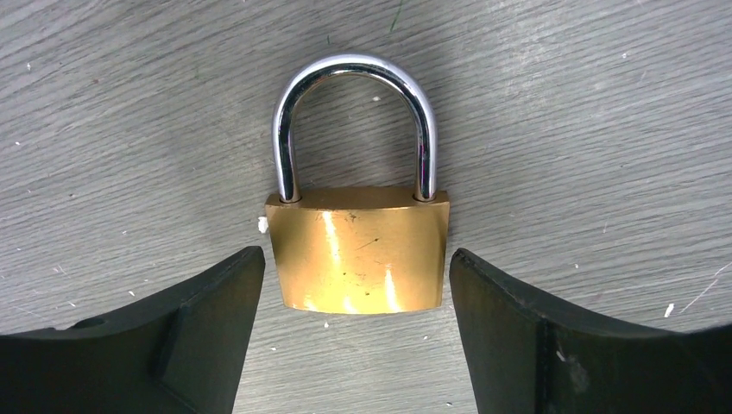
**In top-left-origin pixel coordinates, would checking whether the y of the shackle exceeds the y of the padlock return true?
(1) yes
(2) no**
2

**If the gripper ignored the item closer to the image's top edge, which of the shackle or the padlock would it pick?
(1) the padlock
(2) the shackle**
1

